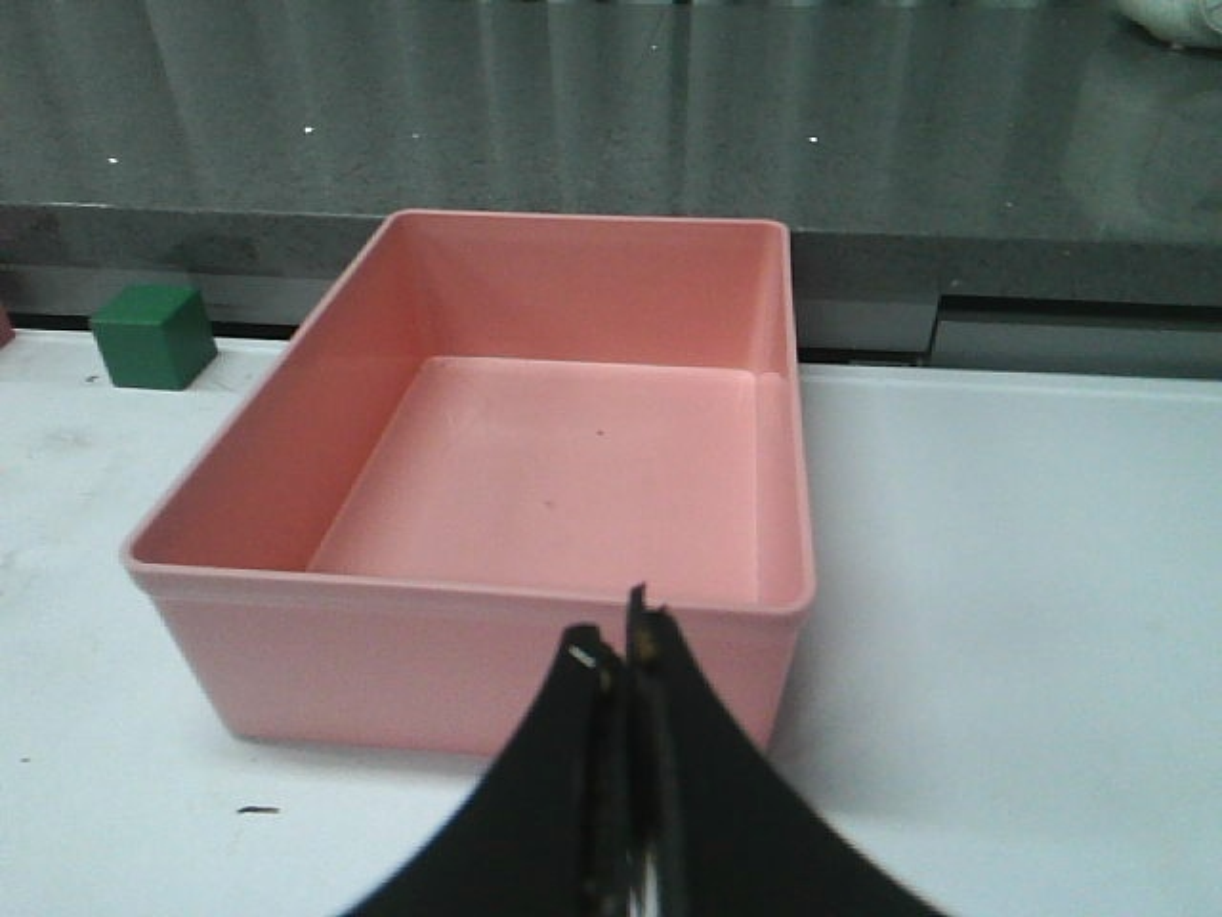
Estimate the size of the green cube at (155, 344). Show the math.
Actual size ≈ 7.0 cm
Edges: (138, 286), (168, 388)
Apparent size = √((168 − 138)² + (388 − 286)²) = 106 px
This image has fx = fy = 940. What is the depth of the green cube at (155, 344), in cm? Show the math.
Distance = focal length × actual size / apparent size = 940 × 7.0 / 106 = 62.1 cm
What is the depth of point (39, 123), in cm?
73.2
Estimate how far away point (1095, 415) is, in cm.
56.1
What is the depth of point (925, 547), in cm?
47.5
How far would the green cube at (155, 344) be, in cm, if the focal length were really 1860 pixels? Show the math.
Distance = focal length × actual size / apparent size = 1860 × 7.0 / 106 = 122.8 cm
